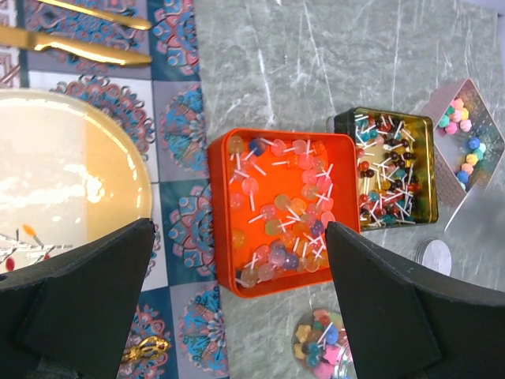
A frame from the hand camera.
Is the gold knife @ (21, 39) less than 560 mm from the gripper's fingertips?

Yes.

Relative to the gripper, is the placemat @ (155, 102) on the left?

Yes.

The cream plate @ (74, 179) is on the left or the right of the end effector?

Left.

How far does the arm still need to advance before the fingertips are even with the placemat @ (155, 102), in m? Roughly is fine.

~0.22 m.

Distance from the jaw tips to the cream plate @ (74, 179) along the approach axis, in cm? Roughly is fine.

~12 cm.

